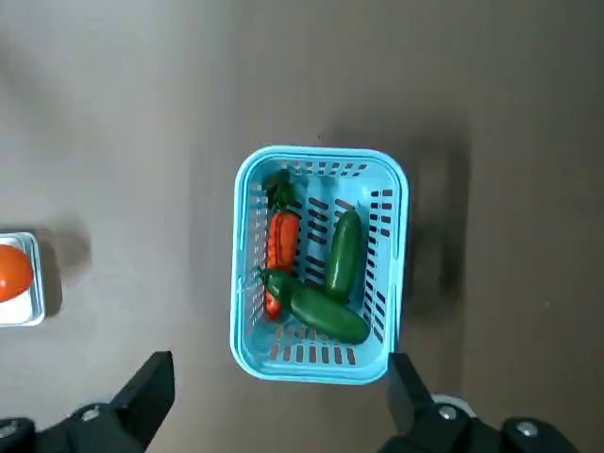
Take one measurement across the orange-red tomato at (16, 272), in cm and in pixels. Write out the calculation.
Actual span ≈ 6.7 cm
Endpoints: (16, 248), (16, 295)
Span in the image = 295 − 248 = 47 px
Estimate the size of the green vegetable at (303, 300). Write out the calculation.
Actual span ≈ 17.3 cm
Endpoints: (261, 272), (363, 341)
Span in the image = √((363 − 261)² + (341 − 272)²) = 123 px
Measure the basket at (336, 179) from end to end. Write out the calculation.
Actual span ≈ 26.9 cm
Endpoints: (313, 381), (323, 148)
Span in the image = √((323 − 313)² + (381 − 148)²) = 233 px
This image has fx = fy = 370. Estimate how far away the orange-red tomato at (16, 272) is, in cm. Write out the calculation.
Distance = focal length × actual span ÷ span in the image = 370 × 6.7 ÷ 47 = 52.7 cm
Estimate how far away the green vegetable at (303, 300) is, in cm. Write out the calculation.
Distance = focal length × actual span ÷ span in the image = 370 × 17.3 ÷ 123 = 52.0 cm
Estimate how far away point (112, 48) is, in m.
0.558
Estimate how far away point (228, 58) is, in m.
0.556
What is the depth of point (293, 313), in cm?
51.6
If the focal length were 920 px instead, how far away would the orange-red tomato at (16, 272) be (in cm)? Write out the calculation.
Distance = focal length × actual span ÷ span in the image = 920 × 6.7 ÷ 47 = 131.1 cm
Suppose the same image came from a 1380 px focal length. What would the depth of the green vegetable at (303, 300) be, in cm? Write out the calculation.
Distance = focal length × actual span ÷ span in the image = 1380 × 17.3 ÷ 123 = 194.1 cm
